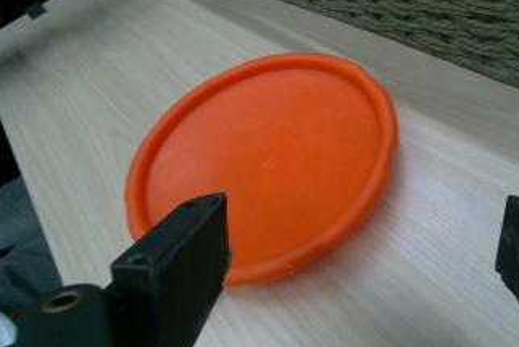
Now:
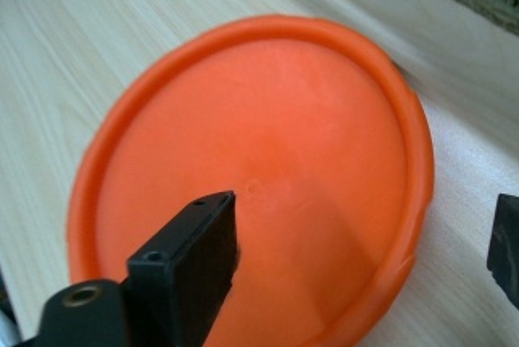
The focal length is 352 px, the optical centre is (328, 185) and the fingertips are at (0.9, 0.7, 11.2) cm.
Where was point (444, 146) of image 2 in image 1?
[404, 125]
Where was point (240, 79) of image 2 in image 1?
[257, 97]
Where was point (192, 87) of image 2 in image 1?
[220, 104]
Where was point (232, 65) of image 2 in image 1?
[250, 88]
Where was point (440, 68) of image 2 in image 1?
[399, 82]
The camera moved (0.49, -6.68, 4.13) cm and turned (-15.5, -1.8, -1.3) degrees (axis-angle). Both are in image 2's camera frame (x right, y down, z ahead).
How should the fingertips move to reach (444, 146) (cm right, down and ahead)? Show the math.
In image 1: (404, 125)
Lens distortion: small
Without the rotation = (404, 125) rotated by (15.5, 1.8, 1.3) degrees = (426, 21)
Disparity in y = 21 − 146 = -125 px
Pixels from centre = 21 − 185 = -164 px
Depth = (focal length × move down − pixels from centre × move ahead) / disparity = (352 × (-6.68) − (-164) × 4.13) / (-125) = (-2351.36 − (-677.32)) / (-125) = -1674.04 / (-125) = 13.4 cm
Right of the camera = (x − centre x) × depth / focal length = (444 − 328) × 13.4 / 352 = 4.4 cm
Down from the camera = (y − centre y) × depth / focal length = (146 − 185) × 13.4 / 352 = -1.5 cm
Offset = (right, down, depth) − fingertips = (4.4, -1.5, 13.4) − (0.9, 0.7, 11.2) = (3.5, -2.2, 2.2) cm
If I closed now, would that point be between the fingertips? no
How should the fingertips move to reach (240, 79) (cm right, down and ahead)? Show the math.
In image 1: (257, 97)
Lens distortion: small
Without the rotation = (257, 97) rotated by (15.5, 1.8, 1.3) degrees = (264, -15)
Disparity in y = -15 − 79 = -94 px
Pixels from centre = -15 − 185 = -200 px
Depth = (focal length × move down − pixels from centre × move ahead) / disparity = (352 × (-6.68) − (-200) × 4.13) / (-94) = (-2351.36 − (-826)) / (-94) = -1525.36 / (-94) = 16.2 cm
Right of the camera = (x − centre x) × depth / focal length = (240 − 328) × 16.2 / 352 = -4.0 cm
Down from the camera = (y − centre y) × depth / focal length = (79 − 185) × 16.2 / 352 = -4.9 cm
Offset = (right, down, depth) − fingertips = (-4.0, -4.9, 16.2) − (0.9, 0.7, 11.2) = (-4.9, -5.6, 5.0) cm
If I closed now, would that point be between the fingertips? no
